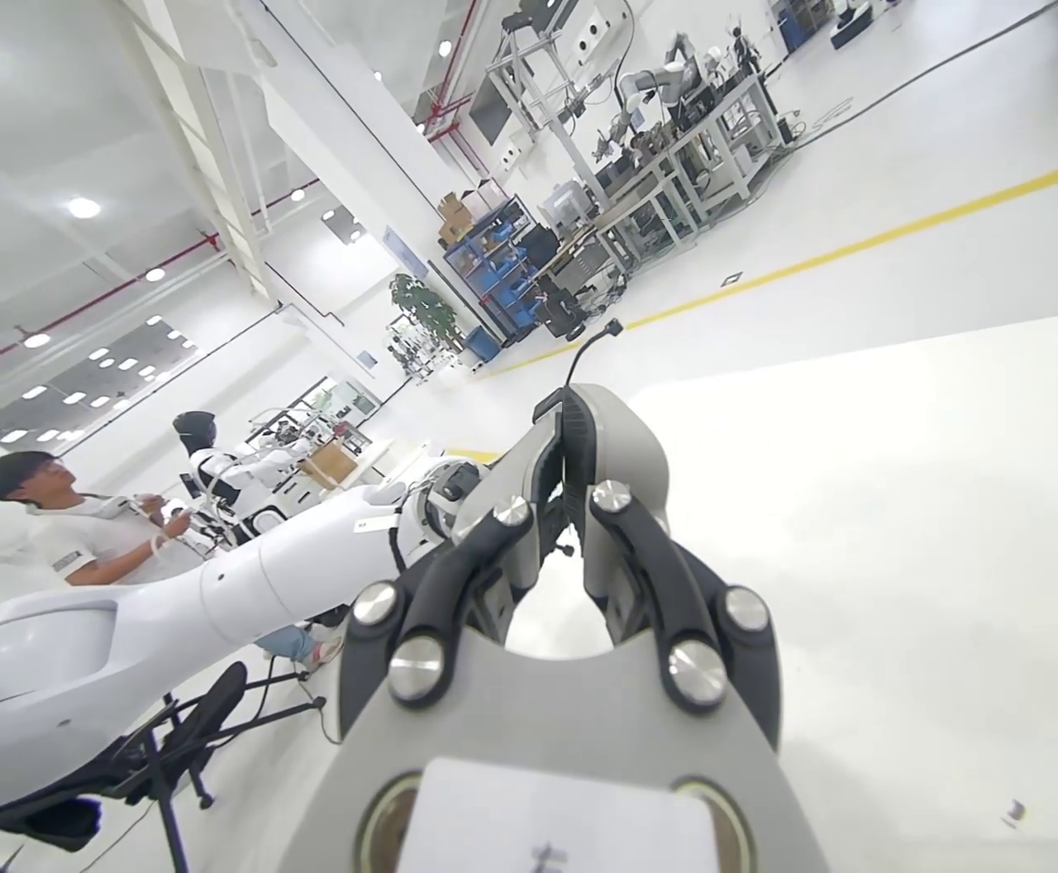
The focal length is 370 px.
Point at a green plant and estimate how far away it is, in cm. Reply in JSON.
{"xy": [417, 298], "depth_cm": 548.5}
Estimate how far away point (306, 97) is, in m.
4.14
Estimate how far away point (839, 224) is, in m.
2.12
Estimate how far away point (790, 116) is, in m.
3.99
